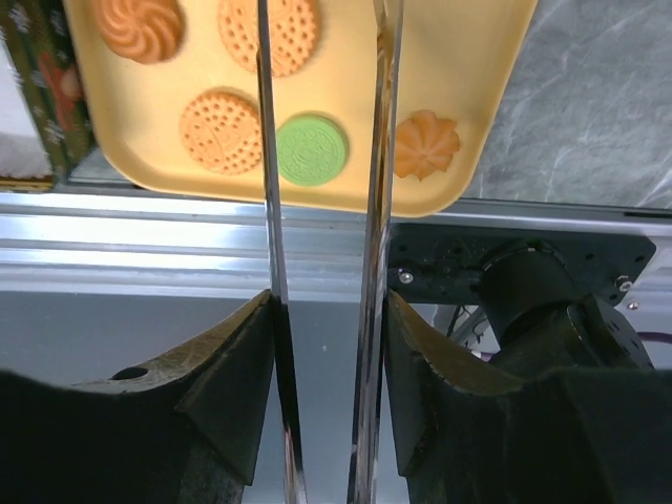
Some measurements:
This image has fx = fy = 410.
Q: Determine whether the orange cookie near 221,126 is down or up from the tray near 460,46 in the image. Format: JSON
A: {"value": "down"}
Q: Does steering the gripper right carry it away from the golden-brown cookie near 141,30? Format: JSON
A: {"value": true}
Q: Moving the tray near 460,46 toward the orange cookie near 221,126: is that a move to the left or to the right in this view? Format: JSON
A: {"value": "left"}
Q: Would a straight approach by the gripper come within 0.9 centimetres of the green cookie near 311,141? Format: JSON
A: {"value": false}
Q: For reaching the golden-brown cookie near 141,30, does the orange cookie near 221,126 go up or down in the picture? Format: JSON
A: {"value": "up"}
